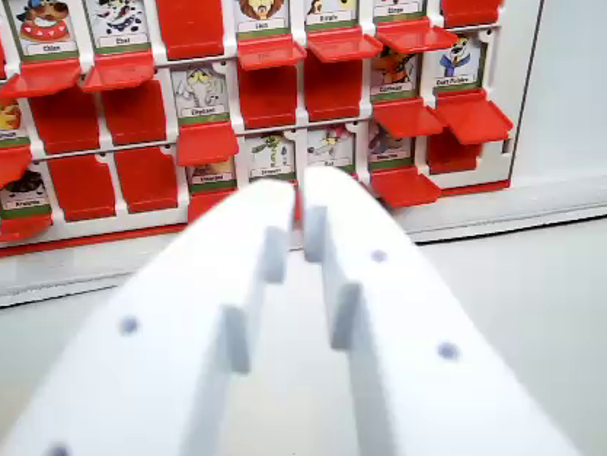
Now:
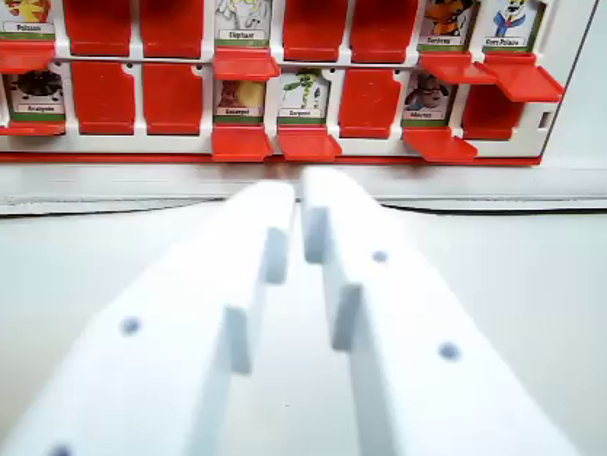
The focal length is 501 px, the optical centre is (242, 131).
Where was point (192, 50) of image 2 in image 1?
[158, 133]
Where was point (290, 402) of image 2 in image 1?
[297, 450]
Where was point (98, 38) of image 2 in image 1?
[69, 136]
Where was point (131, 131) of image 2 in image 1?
[114, 213]
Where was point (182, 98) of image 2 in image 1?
[156, 176]
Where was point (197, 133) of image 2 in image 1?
[175, 205]
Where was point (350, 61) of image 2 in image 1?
[307, 121]
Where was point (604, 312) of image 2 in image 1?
[592, 321]
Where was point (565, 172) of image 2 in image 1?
[535, 190]
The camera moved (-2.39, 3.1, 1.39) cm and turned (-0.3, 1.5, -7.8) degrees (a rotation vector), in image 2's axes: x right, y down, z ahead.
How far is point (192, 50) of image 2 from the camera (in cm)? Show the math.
Match in image 1: (158, 133)
Lens distortion: small
Without the rotation = (158, 133) rotated by (0.3, -1.5, 7.8) degrees = (145, 118)
Parallax in y = 118 − 50 = 68 px
Pixels from centre = 118 − 131 = -13 px
Depth = (focal length × move down − pixels from centre × move ahead) ÷ parallax = (501 × 3.1 − (-13) × 1.39) ÷ 68 = (1553.1 − (-18.07)) ÷ 68 = 1571.17 ÷ 68 = 23.1 cm
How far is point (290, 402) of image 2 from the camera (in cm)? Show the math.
Match in image 1: (297, 450)
Lens distortion: small
Without the rotation = (297, 450) rotated by (0.3, -1.5, 7.8) degrees = (240, 449)
Parallax in x = 240 − 290 = -50 px
Pixels from centre = 240 − 242 = -2 px
Depth = (focal length × move right − pixels from centre × move ahead) ÷ parallax = (501 × (-2.39) − (-2) × 1.39) ÷ (-50) = (-1197.39 − (-2.78)) ÷ (-50) = -1194.61 ÷ (-50) = 23.9 cm
